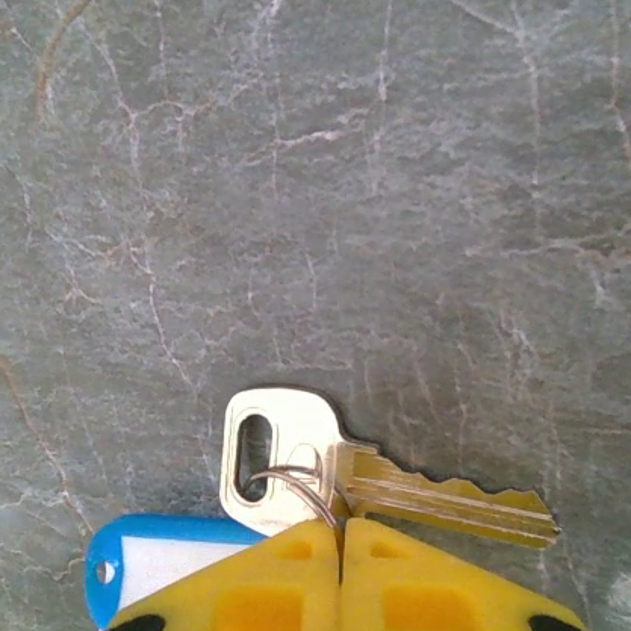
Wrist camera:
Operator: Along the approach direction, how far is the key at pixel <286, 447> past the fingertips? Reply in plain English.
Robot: Along the tool axis, the key at pixel <286, 447> sits beyond the tool tip by 8 mm.
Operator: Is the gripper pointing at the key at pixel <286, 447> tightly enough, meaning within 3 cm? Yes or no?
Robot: Yes.
